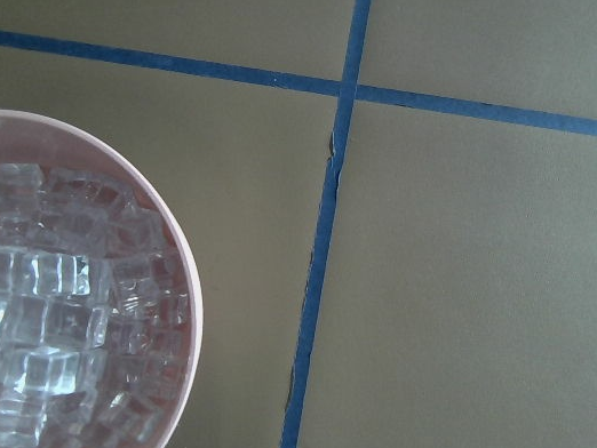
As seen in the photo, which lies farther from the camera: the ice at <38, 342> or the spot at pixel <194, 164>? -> the spot at pixel <194, 164>
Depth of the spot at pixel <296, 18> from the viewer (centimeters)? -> approx. 34.6 centimeters
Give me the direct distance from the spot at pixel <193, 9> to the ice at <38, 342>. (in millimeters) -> approx. 225 millimeters
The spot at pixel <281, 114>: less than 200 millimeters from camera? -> no
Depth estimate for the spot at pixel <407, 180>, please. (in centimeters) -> approx. 33.3 centimeters
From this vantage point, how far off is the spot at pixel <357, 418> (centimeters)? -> approx. 32.5 centimeters
